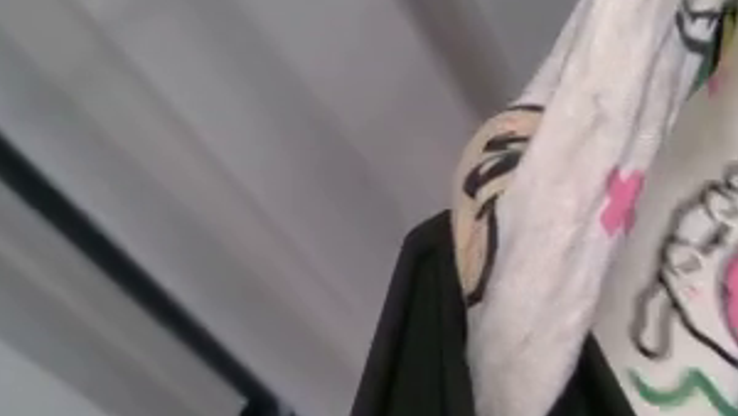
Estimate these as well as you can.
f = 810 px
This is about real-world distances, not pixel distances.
1. If I drew a straight line from pixel [141, 242] to pixel [52, 124], how long would it be?
17.9 cm
2. what is distance between pixel [394, 180] and pixel [298, 126]
17.8 cm
3. distance camera pixel [350, 331]
119.5 cm
4. Compute the norm of the vector from pixel [205, 23] to pixel [350, 331].
50.2 cm
5. What depth would a depth sensor at the camera report for pixel [52, 124]?
88.2 cm
6. How much greater is the camera distance to pixel [394, 180] than to pixel [205, 23]?
21.6 cm
7. What depth does the camera see pixel [298, 126] at?
103.6 cm
